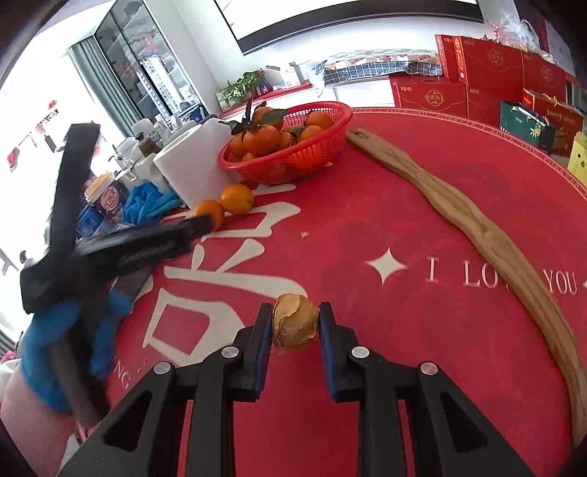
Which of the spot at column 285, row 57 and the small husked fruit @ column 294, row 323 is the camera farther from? The spot at column 285, row 57.
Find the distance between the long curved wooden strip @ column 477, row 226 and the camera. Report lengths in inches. 4.7 inches.
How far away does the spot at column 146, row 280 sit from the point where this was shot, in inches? 9.4 inches.
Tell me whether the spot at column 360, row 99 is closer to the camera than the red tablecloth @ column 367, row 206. No.
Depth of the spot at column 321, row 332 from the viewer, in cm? 9.7 centimeters.
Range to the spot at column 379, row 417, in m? 0.047 meters.
